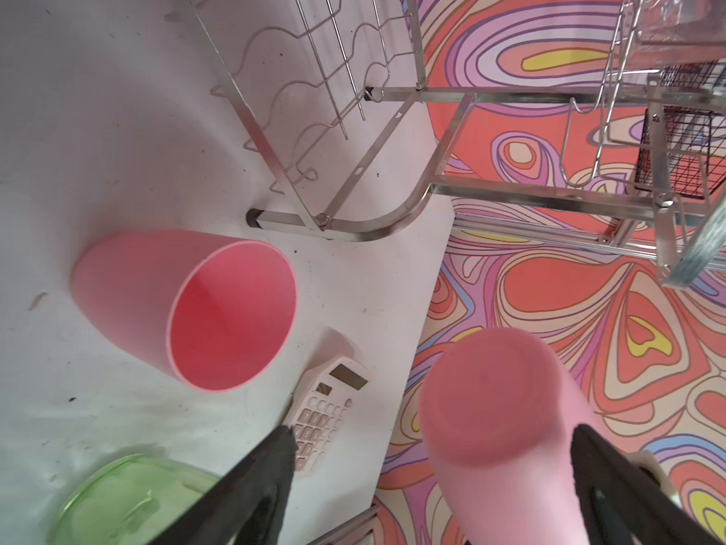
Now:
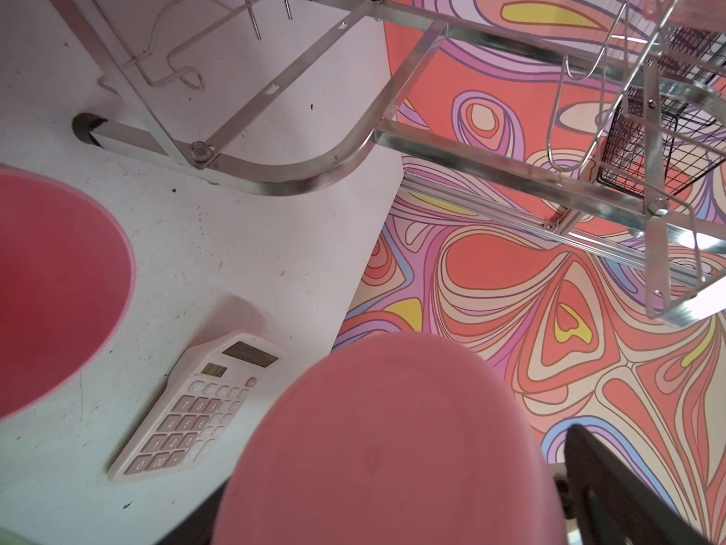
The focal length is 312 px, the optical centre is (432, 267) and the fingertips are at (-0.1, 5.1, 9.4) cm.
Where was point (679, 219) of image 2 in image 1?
[697, 208]
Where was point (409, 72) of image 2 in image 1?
[451, 136]
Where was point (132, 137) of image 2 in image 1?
[279, 218]
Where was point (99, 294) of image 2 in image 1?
[279, 314]
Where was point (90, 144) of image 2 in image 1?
[254, 227]
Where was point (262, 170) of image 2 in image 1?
[359, 224]
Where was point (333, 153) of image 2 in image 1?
[405, 205]
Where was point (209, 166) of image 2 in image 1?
[328, 228]
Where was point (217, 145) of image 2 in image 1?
[330, 213]
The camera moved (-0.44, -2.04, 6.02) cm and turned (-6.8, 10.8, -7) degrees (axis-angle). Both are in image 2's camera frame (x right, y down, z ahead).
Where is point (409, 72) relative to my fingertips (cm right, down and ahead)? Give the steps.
In image 1: (451, 136)
Lens distortion: small
Corrected for the turn = (451, 136) rotated by (6.8, -10.8, 7) degrees = (411, 90)
Parallax in y = 90 − 72 = 18 px
Pixels from centre = 90 − 267 = -177 px
Depth = (focal length × move down − pixels from centre × move ahead) ÷ parallax = (312 × (-2.04) − (-177) × 6.02) ÷ 18 = (-636.48 − (-1065.54)) ÷ 18 = 429.06 ÷ 18 = 23.8 cm
Right of the camera ≈ -1.8 cm
Down from the camera ≈ -13.9 cm
From the fingertips = (right, down, depth) − fingertips = (-1.8, -13.9, 23.8) − (-0.1, 5.1, 9.4) = (-1.7, -19.0, 14.4) cm
Between the fingers? no
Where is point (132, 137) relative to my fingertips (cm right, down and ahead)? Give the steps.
In image 1: (279, 218)
Lens distortion: small
Corrected for the turn = (279, 218) rotated by (6.8, -10.8, 7) degrees = (202, 145)
Parallax in x = 202 − 132 = 70 px
Pixels from centre = 202 − 432 = -230 px
Depth = (focal length × move right − pixels from centre × move ahead) ÷ parallax = (312 × (-0.44) − (-230) × 6.02) ÷ 70 = (-137.28 − (-1384.6)) ÷ 70 = 1247.32 ÷ 70 = 17.8 cm
Right of the camera ≈ -17.2 cm
Down from the camera ≈ -6.9 cm
From the fingertips = (right, down, depth) − fingertips = (-17.2, -6.9, 17.8) − (-0.1, 5.1, 9.4) = (-17.1, -12.0, 8.4) cm
Between the fingers? no
